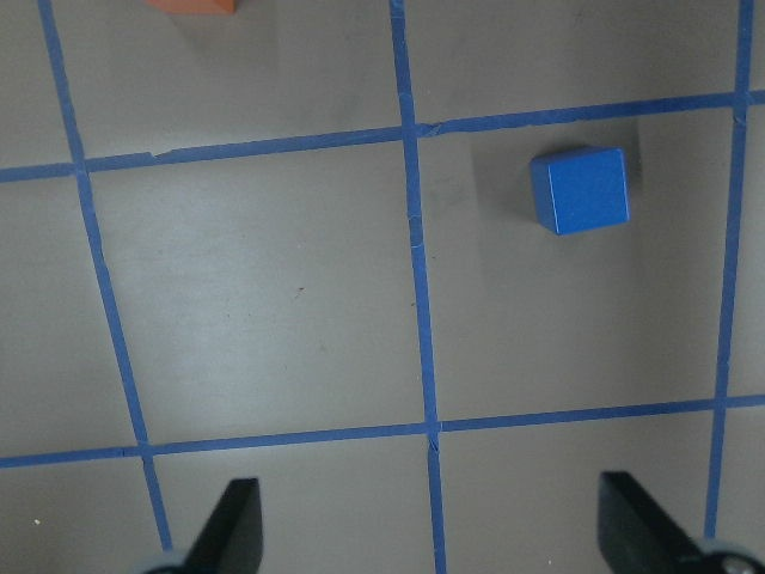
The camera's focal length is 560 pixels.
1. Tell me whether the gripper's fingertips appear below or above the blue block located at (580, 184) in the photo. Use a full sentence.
In the photo, the gripper's fingertips are below the blue block located at (580, 184).
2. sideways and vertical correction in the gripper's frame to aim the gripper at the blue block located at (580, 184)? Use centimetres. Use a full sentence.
To line the gripper up with the blue block located at (580, 184) in its own frame, it should move 11.4 cm right and 10.1 cm up.
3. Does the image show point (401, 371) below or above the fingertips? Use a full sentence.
Point (401, 371) appears above the fingertips in the image.
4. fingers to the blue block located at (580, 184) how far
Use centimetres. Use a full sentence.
The gap between the jaw tips and the blue block located at (580, 184) is about 26.4 cm.
